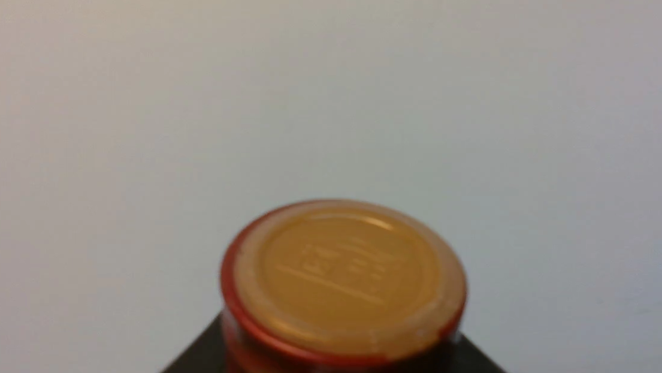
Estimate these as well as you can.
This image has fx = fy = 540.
Q1. Find the distance between point (x=28, y=363) and the camera. Reply in plain English.
A1. Looks like 39.1 cm.

Q2. Point (x=431, y=182) is how far from the camera? Reply in plain English.
A2. That's 38.3 cm.

Q3. how far away is point (x=333, y=57) from the camera in this shot
Reply in plain English.
A3. Maybe 34.4 cm.

Q4. Please compute the straight-line distance between point (x=431, y=182) and point (x=351, y=31). Reply in plain English.
A4. Around 11.8 cm, point to point.

Q5. What's the depth to point (x=351, y=31)? Reply in plain English.
A5. Estimated at 34.2 cm.

Q6. How far away does point (x=198, y=122) sit from the point where this was shot? Reply in plain English.
A6. 34.6 cm from the camera.

